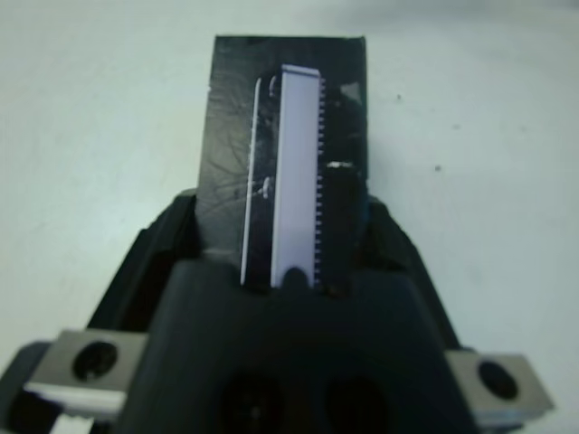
The spot at pixel (133, 50) is how far from the camera? About 16.1 cm.
From where this photo was taken, how far away is the spot at pixel (309, 143)? About 9.4 cm.
Which is closest to the camera between the spot at pixel (310, 47) and the spot at pixel (137, 91)? The spot at pixel (310, 47).
Distance from the spot at pixel (309, 143) to the spot at pixel (310, 47)? About 4.0 cm.
distance camera the spot at pixel (483, 99) About 14.4 cm.
If I drew a straight line from the spot at pixel (300, 15) to the spot at pixel (137, 91), how long would it be? About 11.0 cm.
